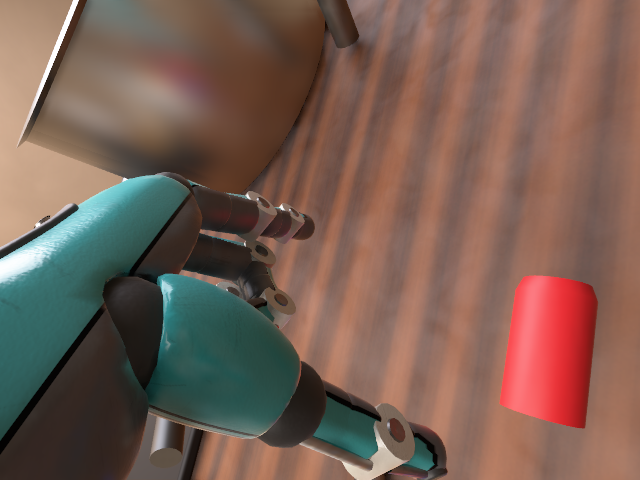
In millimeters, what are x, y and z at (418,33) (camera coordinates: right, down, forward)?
(86, -181, 354)

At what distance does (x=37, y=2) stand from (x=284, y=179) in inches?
81.77

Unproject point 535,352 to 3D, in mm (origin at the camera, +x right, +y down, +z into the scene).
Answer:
(77, 40, 144)

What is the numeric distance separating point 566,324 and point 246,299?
113 millimetres

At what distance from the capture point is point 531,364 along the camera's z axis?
0.144 metres

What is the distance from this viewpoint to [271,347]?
6.3 cm

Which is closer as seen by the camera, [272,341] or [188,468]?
[272,341]

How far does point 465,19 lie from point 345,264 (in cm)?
21.6

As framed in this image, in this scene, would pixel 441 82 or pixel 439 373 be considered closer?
pixel 439 373

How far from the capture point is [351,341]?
30.7 cm

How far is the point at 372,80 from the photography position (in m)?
0.383

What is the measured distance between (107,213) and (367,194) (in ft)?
0.948

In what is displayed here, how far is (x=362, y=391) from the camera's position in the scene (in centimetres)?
28.6

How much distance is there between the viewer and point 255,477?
1.118ft

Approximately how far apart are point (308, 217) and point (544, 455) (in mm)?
169

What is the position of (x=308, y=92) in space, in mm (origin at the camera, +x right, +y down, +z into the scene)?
(-13, -169, 464)

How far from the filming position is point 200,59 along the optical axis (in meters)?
0.383

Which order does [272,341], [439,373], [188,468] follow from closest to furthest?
[272,341] → [439,373] → [188,468]

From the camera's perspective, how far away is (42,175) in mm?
1821

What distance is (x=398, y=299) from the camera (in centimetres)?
28.6

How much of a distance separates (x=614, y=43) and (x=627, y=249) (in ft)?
0.400

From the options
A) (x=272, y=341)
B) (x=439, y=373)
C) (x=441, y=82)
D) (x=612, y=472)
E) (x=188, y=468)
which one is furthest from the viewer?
(x=188, y=468)

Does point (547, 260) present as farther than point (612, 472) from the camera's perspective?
Yes
